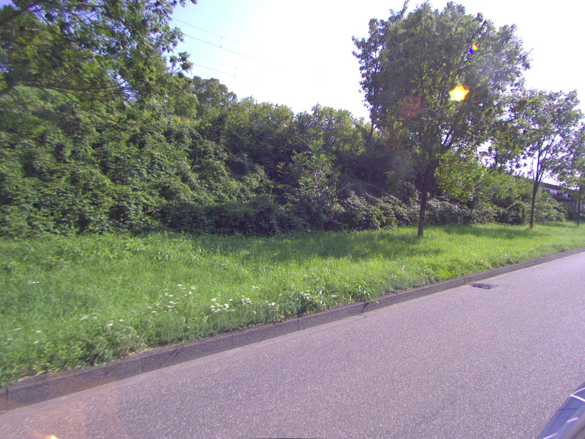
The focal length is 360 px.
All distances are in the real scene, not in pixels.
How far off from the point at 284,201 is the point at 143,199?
18.9 feet

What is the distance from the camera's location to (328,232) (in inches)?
533

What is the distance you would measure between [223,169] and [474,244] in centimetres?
995

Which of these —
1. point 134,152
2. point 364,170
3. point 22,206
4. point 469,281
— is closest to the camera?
point 469,281

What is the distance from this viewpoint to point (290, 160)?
1757 cm

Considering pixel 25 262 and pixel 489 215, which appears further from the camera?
pixel 489 215

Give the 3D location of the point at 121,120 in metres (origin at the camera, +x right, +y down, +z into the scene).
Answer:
(-3.17, -1.76, 6.67)

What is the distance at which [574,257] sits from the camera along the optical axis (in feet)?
42.7

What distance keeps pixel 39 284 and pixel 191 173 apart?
8.39 metres

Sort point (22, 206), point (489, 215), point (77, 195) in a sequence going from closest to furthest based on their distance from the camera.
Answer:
point (22, 206) → point (77, 195) → point (489, 215)

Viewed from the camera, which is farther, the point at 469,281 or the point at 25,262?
the point at 469,281

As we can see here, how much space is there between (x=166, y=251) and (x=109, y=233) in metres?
2.23

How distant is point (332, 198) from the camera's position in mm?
15747

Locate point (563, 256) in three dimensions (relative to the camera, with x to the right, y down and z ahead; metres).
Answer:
(9.92, 1.30, 13.36)

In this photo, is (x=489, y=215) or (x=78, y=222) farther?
(x=489, y=215)

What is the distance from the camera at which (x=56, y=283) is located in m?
5.48

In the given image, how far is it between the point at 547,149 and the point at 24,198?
25.8 m

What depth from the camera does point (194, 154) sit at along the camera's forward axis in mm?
15488

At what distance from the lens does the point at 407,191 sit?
930 inches

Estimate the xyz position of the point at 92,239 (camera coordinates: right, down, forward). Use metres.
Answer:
(-4.50, 0.43, 8.15)

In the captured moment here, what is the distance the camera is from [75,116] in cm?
810

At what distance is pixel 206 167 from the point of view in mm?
14804

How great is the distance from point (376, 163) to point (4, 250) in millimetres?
18936
